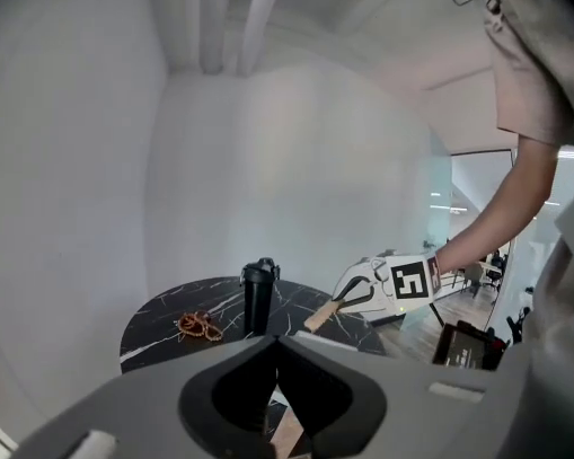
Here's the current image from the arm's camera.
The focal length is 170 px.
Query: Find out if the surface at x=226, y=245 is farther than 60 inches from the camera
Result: Nope.
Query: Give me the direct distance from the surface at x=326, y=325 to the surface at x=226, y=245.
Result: 30.0 inches.
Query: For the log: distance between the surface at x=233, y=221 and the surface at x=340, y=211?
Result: 30.2 inches.
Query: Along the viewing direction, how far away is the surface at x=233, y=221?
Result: 40.3 inches.
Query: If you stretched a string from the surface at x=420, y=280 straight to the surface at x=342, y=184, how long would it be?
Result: 45.3 inches.
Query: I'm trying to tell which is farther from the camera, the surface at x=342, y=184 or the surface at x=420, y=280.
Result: The surface at x=342, y=184.
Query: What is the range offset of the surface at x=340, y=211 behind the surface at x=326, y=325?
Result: 30.0 inches.
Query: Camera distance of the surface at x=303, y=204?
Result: 45.7 inches.
